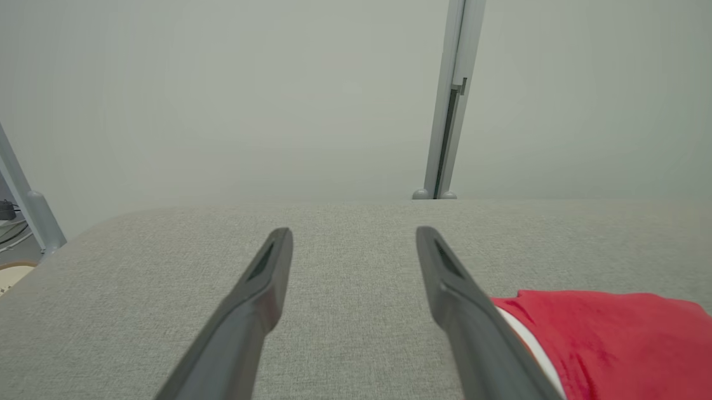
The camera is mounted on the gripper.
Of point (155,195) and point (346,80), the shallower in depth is point (346,80).
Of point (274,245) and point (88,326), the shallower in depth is point (274,245).
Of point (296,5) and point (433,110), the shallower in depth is point (296,5).
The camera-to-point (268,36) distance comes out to 24.5 inches.
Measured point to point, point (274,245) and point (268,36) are 25.3 inches apart.
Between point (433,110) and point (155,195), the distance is 27.5 inches.
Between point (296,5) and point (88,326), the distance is 23.7 inches.
